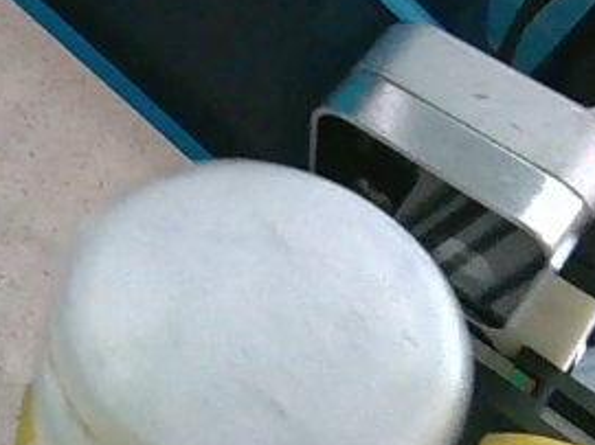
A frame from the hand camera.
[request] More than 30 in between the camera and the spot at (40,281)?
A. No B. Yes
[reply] A
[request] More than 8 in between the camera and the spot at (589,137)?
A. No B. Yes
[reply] A
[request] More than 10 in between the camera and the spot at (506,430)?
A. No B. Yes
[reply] A
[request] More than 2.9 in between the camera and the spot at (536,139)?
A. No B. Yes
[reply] B
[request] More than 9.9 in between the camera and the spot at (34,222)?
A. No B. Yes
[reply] B
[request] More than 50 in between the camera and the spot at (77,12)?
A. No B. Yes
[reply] A
